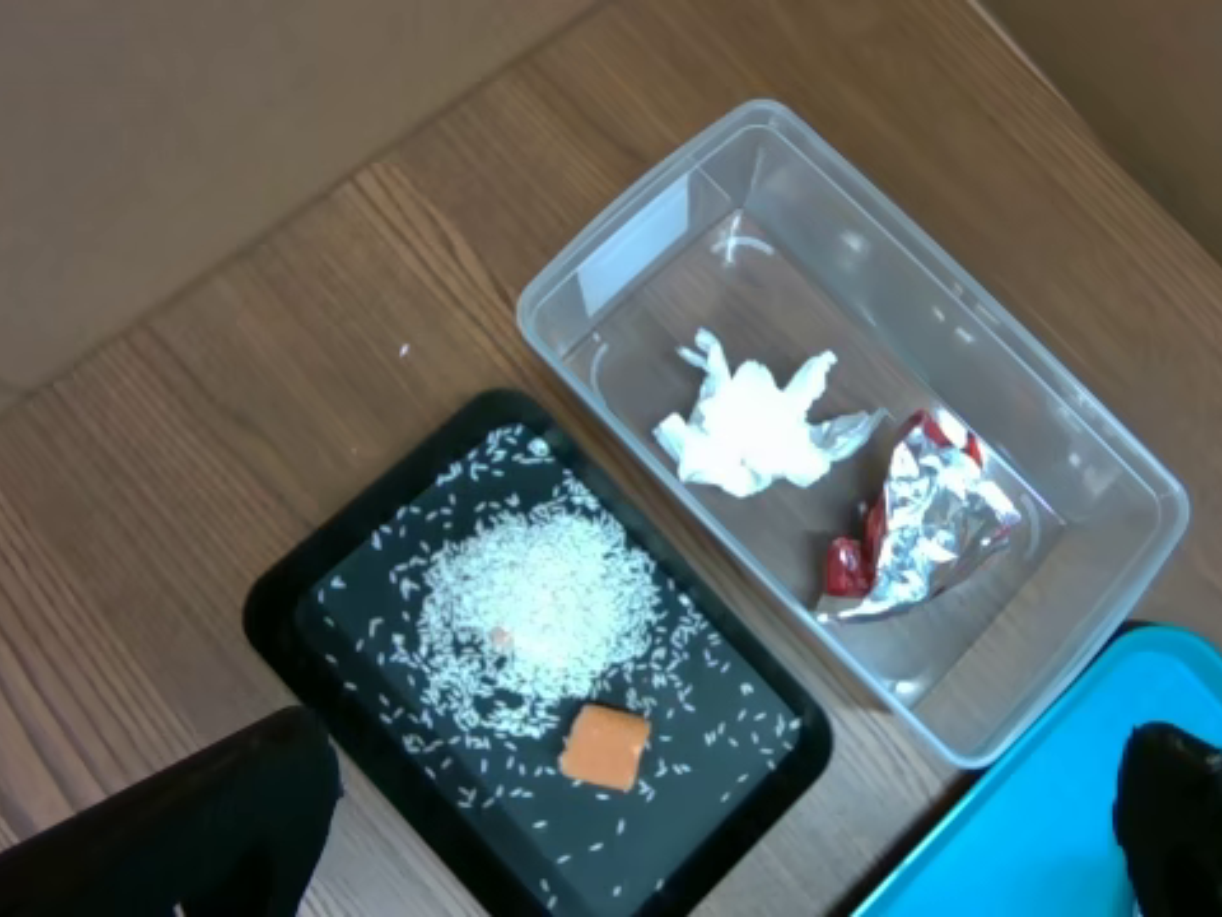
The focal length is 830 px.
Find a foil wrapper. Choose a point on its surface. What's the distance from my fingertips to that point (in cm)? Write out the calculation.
Where the fingertips would meet: at (719, 753), depth ≈ 9.5 cm
Foil wrapper: at (943, 518), depth ≈ 44.3 cm
Forward = object depth - fingertip depth = 44.3 - 9.5 = 34.8 cm
Right of the fingertips ≈ 11.6 cm
Down from the fingertips ≈ -0.2 cm
Straight-line distance = √(forward² + right² + down²) = √(34.8² + 11.6² + (-0.2)²) = 36.7 cm
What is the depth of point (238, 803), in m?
0.077
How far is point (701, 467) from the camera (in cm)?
45.7
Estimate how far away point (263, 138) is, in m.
0.433
